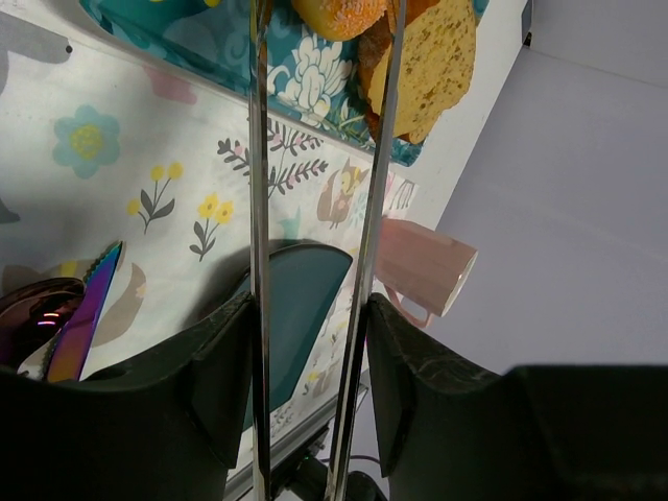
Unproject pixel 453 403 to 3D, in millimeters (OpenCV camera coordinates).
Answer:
(15, 18, 48)

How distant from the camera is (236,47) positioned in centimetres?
18.4

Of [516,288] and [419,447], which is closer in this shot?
[419,447]

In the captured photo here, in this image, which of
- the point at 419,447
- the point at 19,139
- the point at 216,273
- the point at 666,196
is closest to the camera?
the point at 419,447

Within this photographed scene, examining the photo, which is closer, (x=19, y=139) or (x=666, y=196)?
(x=19, y=139)

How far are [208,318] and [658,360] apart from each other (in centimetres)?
83.0

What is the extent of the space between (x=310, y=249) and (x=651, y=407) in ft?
0.922

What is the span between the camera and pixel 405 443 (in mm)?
79

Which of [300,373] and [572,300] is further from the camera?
[572,300]

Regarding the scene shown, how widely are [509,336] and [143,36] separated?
2.609 ft

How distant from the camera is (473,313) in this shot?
2.644ft

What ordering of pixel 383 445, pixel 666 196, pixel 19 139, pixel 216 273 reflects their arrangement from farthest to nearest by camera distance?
pixel 666 196 > pixel 216 273 > pixel 19 139 > pixel 383 445

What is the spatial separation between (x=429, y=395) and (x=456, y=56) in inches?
11.13

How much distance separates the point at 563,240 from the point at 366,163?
53.9cm

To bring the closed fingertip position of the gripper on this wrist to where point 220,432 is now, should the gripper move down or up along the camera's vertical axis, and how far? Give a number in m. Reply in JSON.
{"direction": "down", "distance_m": 0.028}

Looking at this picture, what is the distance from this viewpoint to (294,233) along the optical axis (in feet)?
1.025

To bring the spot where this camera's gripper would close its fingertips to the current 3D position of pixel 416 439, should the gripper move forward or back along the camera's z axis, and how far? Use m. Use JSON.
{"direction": "back", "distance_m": 0.085}

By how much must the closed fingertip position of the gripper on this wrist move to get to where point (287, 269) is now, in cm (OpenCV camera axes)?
(-2.2, -0.6, 14.5)

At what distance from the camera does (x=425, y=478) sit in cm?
6.9

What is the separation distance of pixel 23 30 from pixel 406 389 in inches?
5.72

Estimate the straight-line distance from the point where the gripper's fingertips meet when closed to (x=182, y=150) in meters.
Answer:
0.097

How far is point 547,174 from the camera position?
2.429 feet

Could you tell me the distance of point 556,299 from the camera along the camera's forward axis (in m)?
0.741

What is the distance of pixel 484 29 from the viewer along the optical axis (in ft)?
1.553

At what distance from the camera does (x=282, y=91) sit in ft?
0.739

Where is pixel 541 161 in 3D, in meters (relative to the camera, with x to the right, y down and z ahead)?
(0.393, -0.171, 0.744)

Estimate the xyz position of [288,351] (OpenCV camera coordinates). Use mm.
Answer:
(-34, 87, 370)
